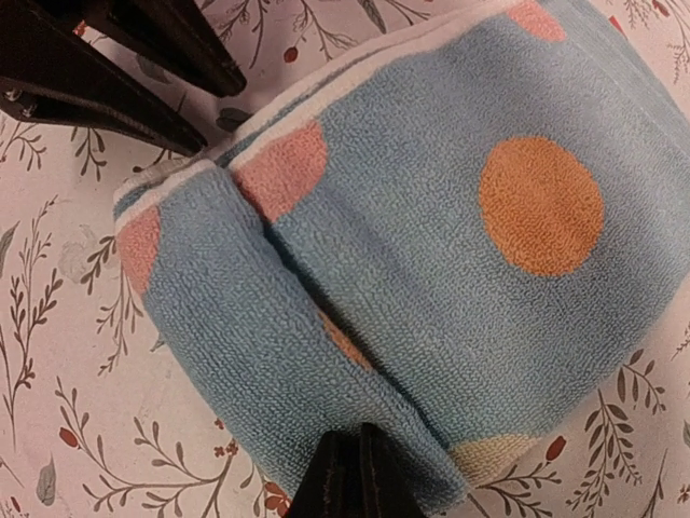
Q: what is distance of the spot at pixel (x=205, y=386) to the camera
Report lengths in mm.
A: 93
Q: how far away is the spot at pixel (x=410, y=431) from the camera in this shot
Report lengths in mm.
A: 86
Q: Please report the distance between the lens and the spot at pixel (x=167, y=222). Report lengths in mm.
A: 98
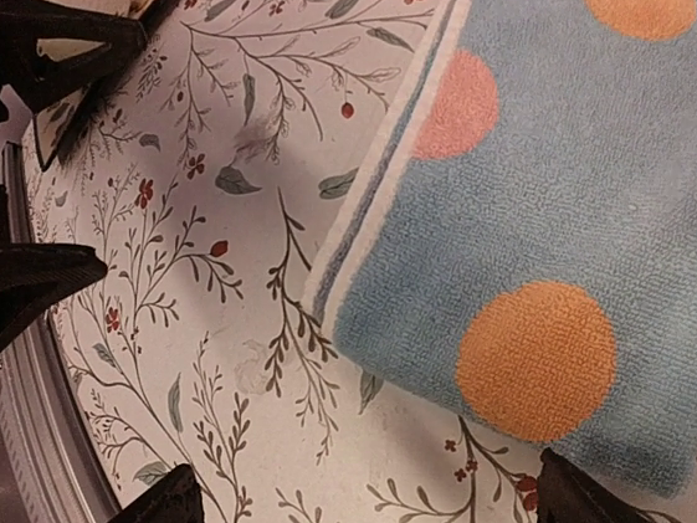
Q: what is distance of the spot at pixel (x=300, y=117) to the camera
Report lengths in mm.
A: 184
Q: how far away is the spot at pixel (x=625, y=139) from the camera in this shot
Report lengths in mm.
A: 103
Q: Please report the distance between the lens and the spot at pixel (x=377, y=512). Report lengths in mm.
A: 131
